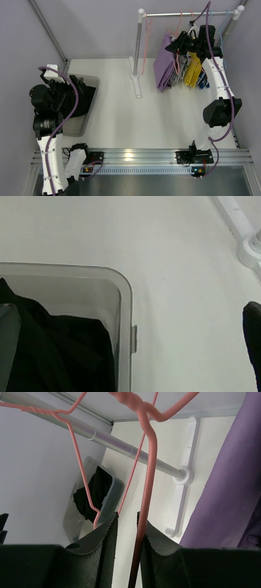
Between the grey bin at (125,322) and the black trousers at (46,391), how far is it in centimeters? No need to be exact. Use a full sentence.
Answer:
The distance of the black trousers at (46,391) from the grey bin at (125,322) is about 12 centimeters.
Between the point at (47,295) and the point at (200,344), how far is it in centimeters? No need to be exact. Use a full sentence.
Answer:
The distance of the point at (200,344) from the point at (47,295) is about 23 centimeters.
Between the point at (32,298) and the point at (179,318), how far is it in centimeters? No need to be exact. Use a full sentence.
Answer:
The distance of the point at (179,318) from the point at (32,298) is about 22 centimeters.
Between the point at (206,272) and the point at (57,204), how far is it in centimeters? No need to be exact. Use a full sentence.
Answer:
The distance of the point at (57,204) from the point at (206,272) is about 29 centimeters.
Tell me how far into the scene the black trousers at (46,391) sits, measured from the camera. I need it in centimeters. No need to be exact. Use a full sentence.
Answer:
In this image, the depth of the black trousers at (46,391) is roughly 44 centimeters.
